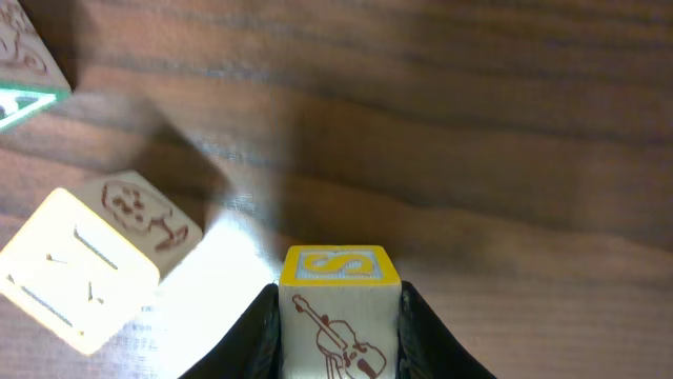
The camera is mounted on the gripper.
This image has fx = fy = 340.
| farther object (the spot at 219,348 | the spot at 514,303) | the spot at 514,303 |
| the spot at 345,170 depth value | 10.7 cm |
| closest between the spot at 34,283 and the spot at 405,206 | the spot at 34,283 |
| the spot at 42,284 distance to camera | 7.9 cm |
